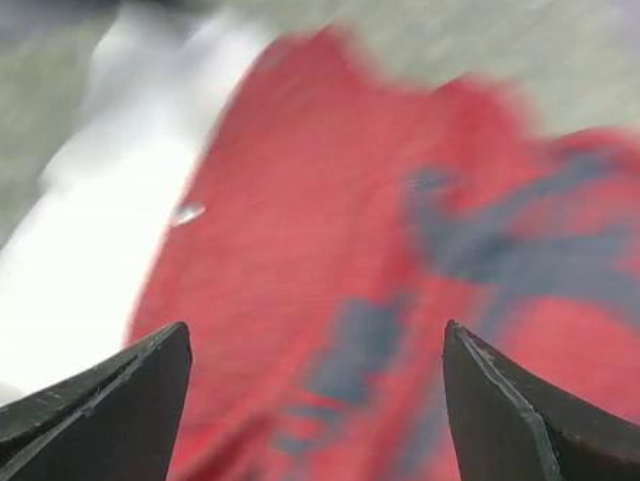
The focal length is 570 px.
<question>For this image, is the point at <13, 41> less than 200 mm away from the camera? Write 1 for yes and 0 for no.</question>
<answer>0</answer>
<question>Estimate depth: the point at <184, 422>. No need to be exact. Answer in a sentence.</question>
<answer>The z-distance from the camera to the point at <184, 422> is 294 mm.</answer>
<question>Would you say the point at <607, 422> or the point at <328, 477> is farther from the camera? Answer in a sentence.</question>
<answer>Seen from the camera, of the point at <607, 422> and the point at <328, 477> the further one is the point at <328, 477>.</answer>
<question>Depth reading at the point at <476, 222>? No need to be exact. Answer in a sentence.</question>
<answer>The distance from the camera to the point at <476, 222> is 313 mm.</answer>
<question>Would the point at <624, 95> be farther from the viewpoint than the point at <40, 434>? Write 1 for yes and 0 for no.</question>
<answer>1</answer>
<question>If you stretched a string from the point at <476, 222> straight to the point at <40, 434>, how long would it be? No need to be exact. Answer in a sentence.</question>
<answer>As the crow flies, the point at <476, 222> to the point at <40, 434> is 269 mm.</answer>
